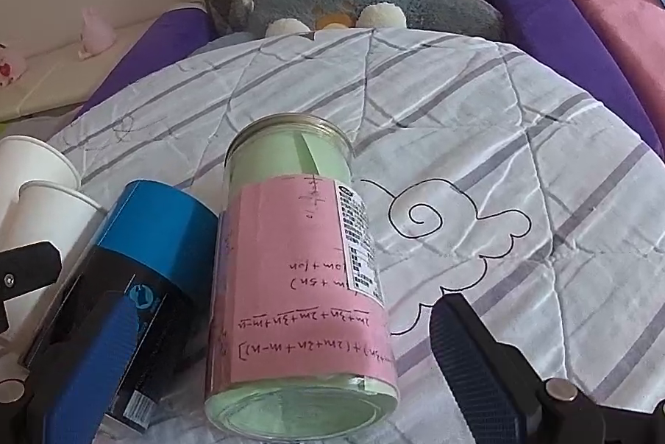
**Let's figure out how wide the pink label is.**
About 5.8 centimetres.

**Distance of the white paper cup at x=22, y=160 from the lens?**
About 26.9 centimetres.

**What's the distance from my viewpoint to the pink label?**
About 14.0 centimetres.

